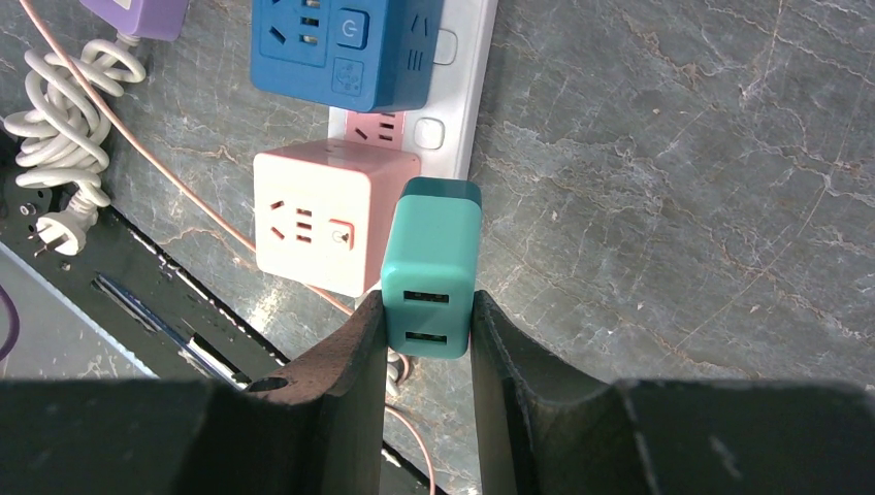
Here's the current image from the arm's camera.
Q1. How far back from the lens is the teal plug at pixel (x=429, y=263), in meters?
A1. Around 0.118 m.

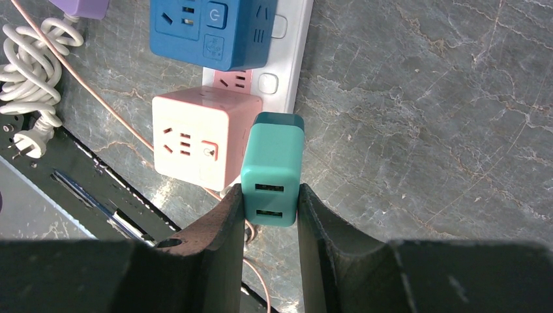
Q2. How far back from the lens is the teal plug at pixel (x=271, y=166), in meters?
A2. Around 0.118 m.

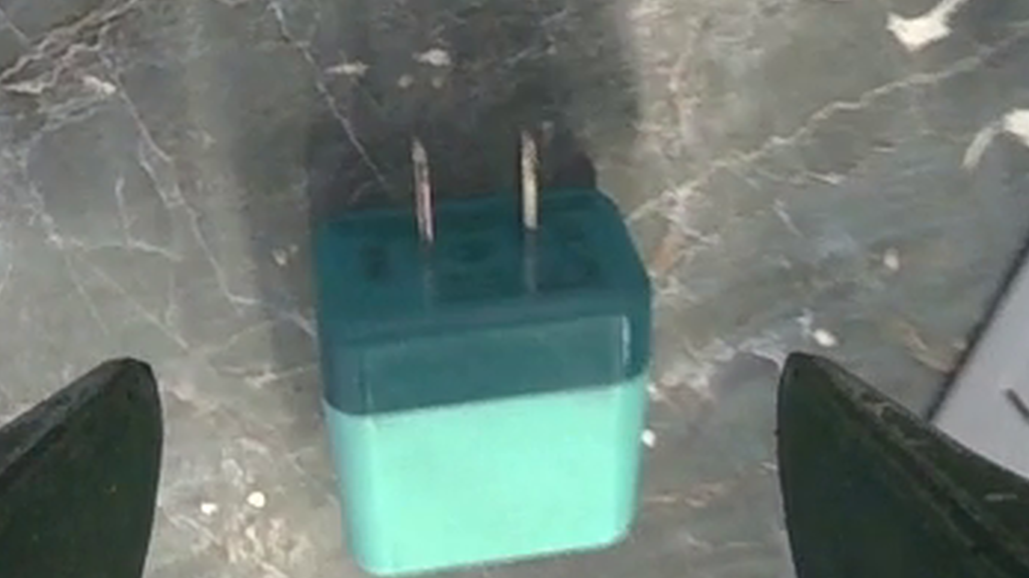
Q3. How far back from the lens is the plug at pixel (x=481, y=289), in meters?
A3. Around 0.155 m.

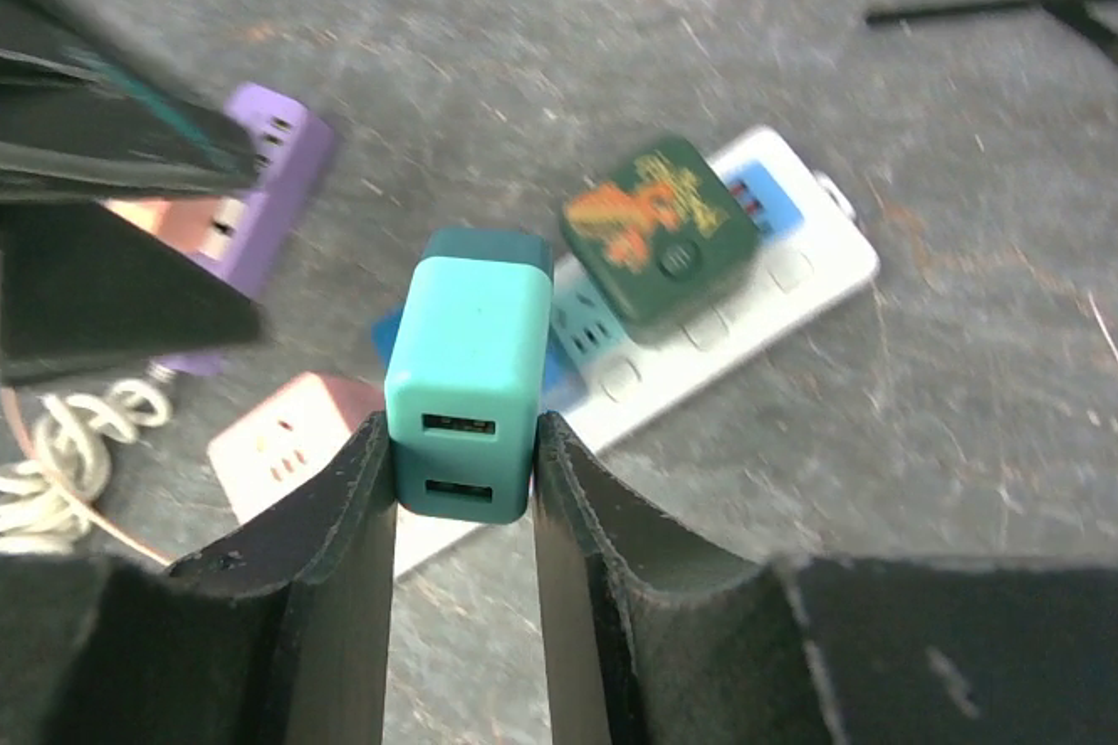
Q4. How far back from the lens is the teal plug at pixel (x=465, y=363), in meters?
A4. Around 0.119 m.

